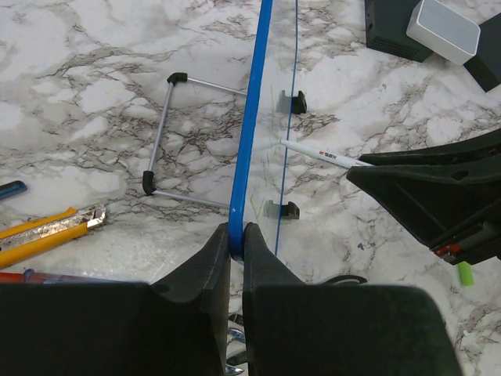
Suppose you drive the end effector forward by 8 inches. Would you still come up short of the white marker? no
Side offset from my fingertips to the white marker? 2.9 inches to the right
